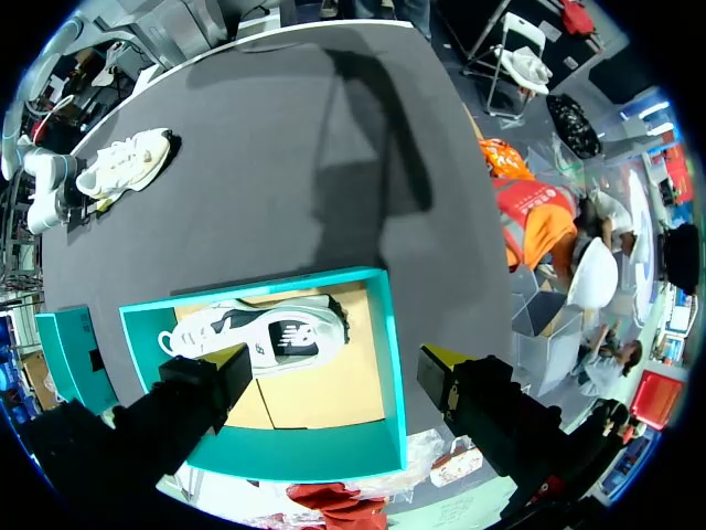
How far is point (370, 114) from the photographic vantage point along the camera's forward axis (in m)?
0.366

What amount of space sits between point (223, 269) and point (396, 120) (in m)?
0.407

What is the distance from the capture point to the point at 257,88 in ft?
1.179

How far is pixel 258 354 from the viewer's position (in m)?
0.259

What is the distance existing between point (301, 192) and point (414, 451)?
146.9cm

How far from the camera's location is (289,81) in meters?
0.361

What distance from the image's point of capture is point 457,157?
0.371 meters

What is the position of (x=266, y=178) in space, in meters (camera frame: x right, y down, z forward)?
(-0.130, -0.142, 0.361)

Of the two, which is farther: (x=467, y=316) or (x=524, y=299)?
(x=524, y=299)

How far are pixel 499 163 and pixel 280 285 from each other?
1.313 m

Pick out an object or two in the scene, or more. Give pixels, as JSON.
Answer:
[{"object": "beige shoe", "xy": [122, 165]}]

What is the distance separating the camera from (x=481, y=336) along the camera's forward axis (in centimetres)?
37.1

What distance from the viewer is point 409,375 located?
1.207 ft

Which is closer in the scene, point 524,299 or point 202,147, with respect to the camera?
point 202,147

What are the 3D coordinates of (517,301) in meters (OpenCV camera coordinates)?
(1.134, 0.257, 1.196)

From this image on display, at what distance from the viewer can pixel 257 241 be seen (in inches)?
14.22

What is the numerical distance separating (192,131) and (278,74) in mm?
217

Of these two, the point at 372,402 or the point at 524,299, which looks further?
the point at 524,299
